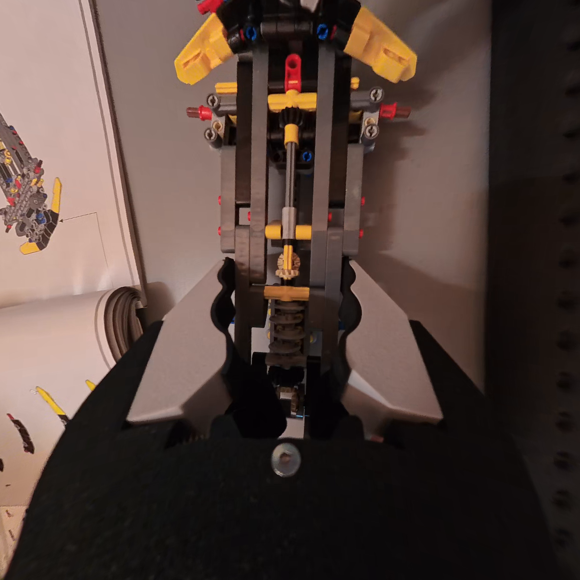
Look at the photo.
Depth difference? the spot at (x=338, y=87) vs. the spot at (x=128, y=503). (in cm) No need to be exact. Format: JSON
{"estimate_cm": 7}

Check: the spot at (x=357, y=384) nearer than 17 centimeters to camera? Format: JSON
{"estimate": true}

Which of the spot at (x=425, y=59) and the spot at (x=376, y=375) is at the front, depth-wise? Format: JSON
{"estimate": "spot at (x=376, y=375)"}

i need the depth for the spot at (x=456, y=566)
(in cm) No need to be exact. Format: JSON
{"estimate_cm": 4}

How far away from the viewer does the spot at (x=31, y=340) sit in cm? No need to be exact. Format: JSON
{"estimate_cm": 17}

